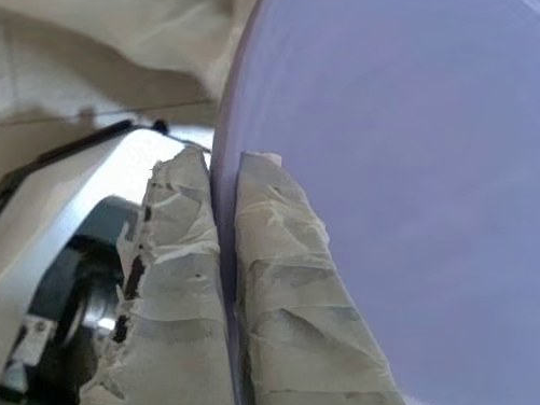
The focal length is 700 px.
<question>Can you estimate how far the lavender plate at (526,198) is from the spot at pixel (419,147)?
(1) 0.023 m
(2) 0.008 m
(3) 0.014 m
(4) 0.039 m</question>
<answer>(4) 0.039 m</answer>
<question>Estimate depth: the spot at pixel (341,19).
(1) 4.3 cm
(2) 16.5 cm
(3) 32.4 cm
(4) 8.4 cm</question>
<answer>(2) 16.5 cm</answer>
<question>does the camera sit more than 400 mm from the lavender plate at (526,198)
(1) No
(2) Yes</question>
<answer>(1) No</answer>
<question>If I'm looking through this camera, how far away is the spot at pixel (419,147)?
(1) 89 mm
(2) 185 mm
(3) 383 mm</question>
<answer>(2) 185 mm</answer>
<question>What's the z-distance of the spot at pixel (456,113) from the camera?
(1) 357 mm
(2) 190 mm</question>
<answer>(2) 190 mm</answer>
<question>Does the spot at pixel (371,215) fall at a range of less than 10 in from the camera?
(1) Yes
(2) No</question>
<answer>(1) Yes</answer>
